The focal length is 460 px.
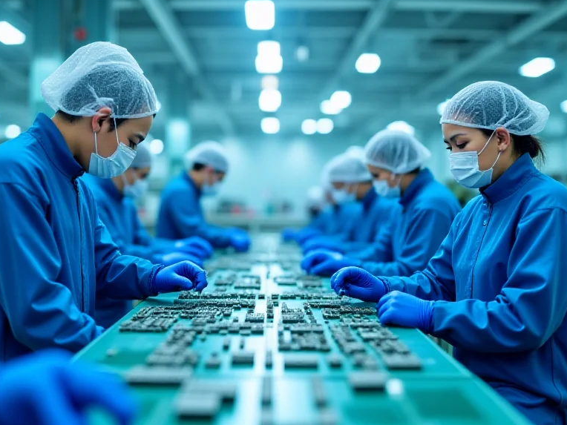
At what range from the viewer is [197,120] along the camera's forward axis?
1338 cm

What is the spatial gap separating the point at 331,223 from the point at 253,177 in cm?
807

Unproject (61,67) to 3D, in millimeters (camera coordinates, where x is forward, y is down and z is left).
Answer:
(1817, -569, 871)

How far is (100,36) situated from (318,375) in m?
3.98

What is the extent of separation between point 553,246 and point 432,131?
12746mm

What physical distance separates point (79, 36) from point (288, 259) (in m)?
2.74

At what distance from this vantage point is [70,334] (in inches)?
57.4

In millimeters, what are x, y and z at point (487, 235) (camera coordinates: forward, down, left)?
(1816, 90, -797)

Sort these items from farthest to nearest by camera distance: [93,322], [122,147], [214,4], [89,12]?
1. [214,4]
2. [89,12]
3. [122,147]
4. [93,322]

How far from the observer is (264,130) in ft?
45.9

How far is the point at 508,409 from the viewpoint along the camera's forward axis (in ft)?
3.44

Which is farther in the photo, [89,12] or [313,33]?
[313,33]

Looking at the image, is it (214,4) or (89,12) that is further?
(214,4)

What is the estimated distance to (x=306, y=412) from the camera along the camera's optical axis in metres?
1.03

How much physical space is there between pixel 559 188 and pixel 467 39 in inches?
244

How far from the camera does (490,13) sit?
6.10m

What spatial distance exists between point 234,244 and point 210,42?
152 inches

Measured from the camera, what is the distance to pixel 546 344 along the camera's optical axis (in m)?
1.62

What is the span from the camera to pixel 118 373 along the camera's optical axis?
1.21 meters

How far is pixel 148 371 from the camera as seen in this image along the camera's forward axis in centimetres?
117

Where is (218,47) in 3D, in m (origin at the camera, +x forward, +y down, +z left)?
(7.41, -2.65, 1.04)

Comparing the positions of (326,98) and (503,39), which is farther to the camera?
(326,98)

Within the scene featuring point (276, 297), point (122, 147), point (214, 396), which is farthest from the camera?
point (276, 297)
